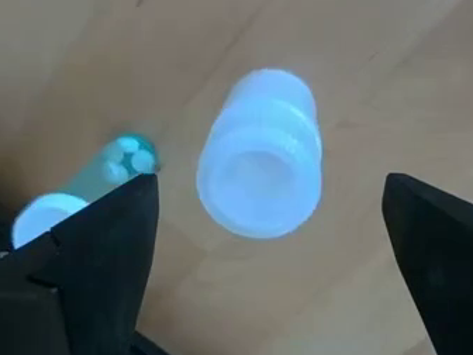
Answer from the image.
From the wrist cam's point of view, where is the white medicine bottle near column 256, row 155 relative to the gripper's aim, horizontally and vertically?
left: 0.3 centimeters / up: 0.9 centimeters
Is the arm lined up on the teal glint near column 124, row 158, give or take 3.2 centimeters?
nope
